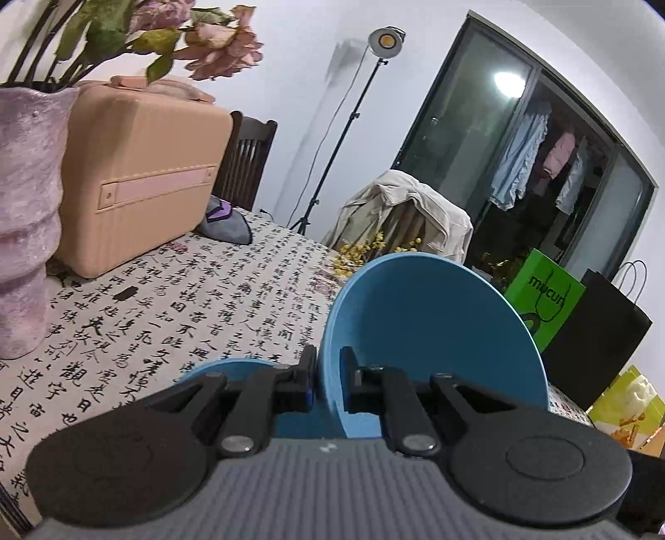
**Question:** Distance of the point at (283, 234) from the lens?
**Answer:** 75.9cm

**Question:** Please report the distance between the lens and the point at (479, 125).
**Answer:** 184.5cm

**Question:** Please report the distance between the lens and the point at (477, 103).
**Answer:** 178.4cm

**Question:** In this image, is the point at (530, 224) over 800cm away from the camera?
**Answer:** no

